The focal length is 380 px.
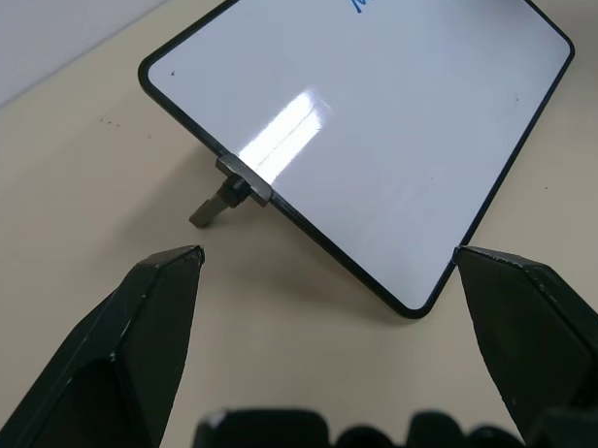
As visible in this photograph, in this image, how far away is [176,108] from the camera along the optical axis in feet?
0.56

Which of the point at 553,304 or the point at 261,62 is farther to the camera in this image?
the point at 261,62

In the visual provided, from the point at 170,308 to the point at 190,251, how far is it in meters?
0.02

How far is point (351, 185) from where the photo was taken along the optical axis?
0.19 m

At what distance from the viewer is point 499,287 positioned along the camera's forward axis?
0.270ft

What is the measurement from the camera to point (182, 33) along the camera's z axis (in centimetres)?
18.0

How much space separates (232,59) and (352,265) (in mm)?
115

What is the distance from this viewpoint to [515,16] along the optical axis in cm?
26.6

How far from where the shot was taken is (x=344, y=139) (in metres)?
0.20

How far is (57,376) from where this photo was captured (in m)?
0.06

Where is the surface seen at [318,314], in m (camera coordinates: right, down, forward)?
(0.011, 0.050, 0.210)

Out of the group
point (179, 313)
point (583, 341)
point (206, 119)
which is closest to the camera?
point (583, 341)

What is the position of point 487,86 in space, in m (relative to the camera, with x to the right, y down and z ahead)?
(0.120, -0.087, 0.242)

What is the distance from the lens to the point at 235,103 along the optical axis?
18.0 cm

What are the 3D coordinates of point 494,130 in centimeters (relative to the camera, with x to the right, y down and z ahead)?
(12.1, -5.8, 23.6)

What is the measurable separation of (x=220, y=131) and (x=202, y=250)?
0.266 feet

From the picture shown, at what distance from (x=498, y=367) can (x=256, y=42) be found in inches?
6.96

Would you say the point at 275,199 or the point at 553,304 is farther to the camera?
the point at 275,199

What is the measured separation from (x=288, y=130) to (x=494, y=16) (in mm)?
182

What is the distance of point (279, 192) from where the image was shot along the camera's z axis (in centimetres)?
17.7

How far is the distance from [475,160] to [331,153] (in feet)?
0.31

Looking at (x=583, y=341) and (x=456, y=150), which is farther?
(x=456, y=150)

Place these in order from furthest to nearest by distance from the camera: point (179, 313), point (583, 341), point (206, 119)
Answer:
point (206, 119)
point (179, 313)
point (583, 341)
